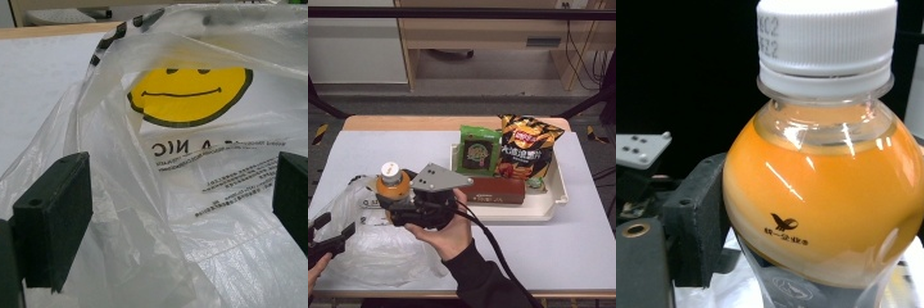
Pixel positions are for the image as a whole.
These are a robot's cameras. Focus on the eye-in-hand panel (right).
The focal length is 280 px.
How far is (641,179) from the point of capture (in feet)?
0.779

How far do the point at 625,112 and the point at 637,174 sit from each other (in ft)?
3.179

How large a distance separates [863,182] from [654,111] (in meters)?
1.173

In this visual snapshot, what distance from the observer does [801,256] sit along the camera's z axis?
6.8cm

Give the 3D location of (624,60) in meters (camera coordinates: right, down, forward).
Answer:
(-0.493, -0.318, 1.004)

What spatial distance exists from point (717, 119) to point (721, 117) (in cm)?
2.0

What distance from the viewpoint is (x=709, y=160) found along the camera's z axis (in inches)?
3.82

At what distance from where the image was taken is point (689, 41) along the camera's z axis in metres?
1.062

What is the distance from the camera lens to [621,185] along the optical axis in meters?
0.234

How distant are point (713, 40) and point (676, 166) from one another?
0.558m

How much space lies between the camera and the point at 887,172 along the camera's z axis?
66 millimetres

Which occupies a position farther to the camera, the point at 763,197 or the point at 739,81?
the point at 739,81

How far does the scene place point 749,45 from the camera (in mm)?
1163

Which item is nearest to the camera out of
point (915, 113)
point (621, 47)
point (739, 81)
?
point (621, 47)

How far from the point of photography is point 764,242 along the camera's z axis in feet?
0.234

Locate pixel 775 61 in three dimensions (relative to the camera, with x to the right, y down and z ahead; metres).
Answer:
(0.001, -0.020, 0.062)
